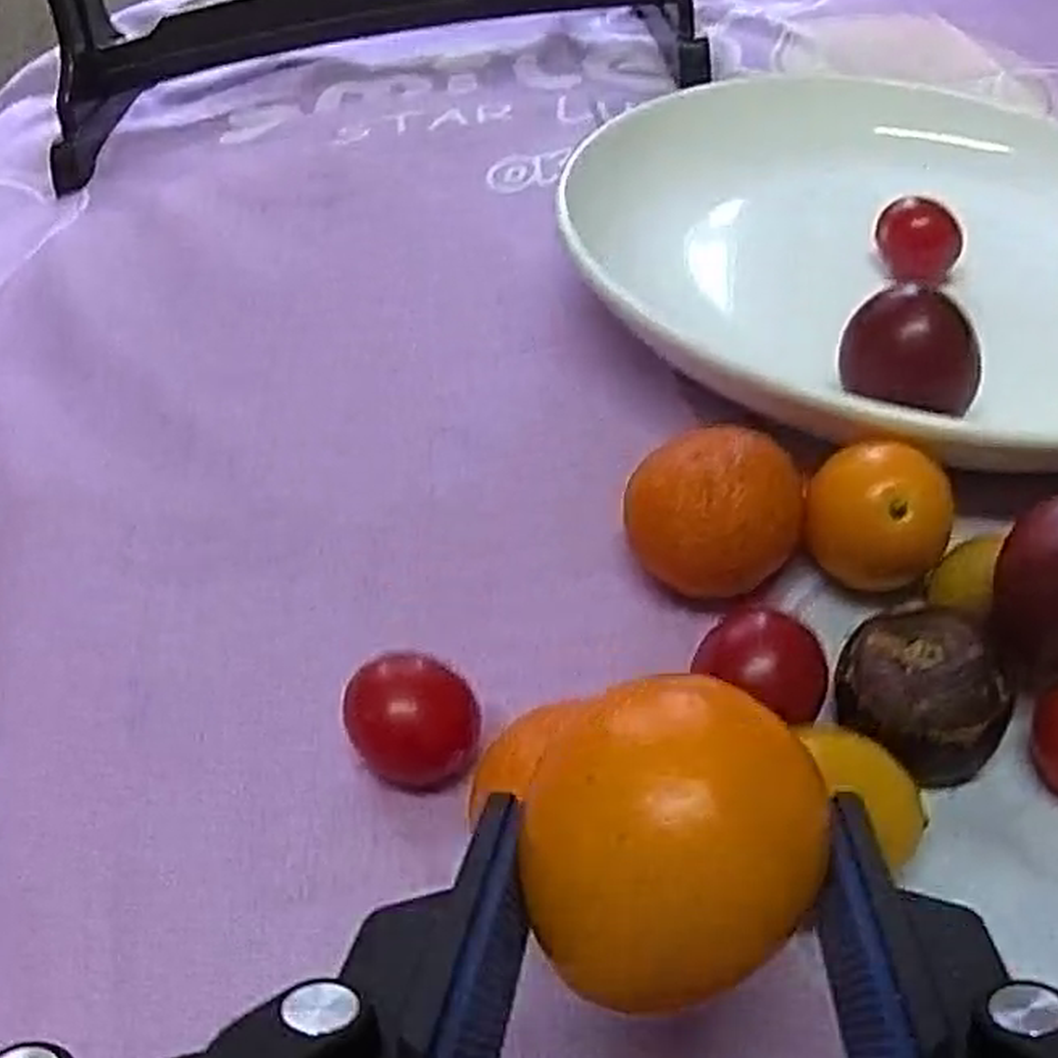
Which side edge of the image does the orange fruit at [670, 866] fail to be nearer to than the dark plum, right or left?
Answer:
Right.
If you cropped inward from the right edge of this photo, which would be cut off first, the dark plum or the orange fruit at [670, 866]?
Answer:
The dark plum.
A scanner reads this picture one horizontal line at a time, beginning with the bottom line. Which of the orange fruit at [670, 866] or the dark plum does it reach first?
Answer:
The orange fruit.
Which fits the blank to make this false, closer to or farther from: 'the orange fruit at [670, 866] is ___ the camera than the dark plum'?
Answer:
Farther from.
